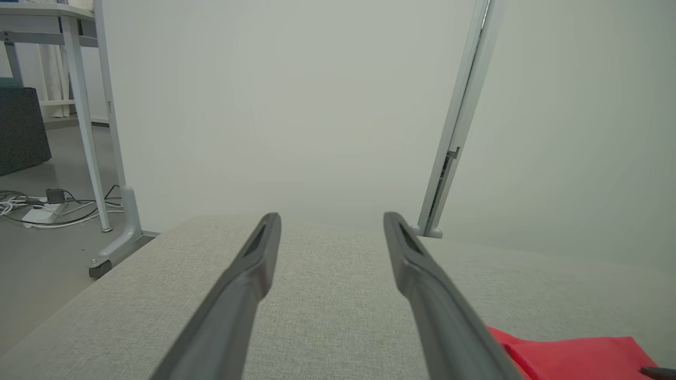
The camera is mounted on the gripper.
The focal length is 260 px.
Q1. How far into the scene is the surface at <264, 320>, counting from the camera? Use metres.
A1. 0.261 metres.

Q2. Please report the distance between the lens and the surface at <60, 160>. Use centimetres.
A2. 169.2 centimetres.

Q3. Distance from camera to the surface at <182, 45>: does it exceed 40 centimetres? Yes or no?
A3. Yes.

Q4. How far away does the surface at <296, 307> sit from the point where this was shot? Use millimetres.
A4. 280 millimetres.

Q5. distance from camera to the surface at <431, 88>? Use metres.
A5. 0.689 metres.

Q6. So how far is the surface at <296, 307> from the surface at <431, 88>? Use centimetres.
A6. 65.6 centimetres.

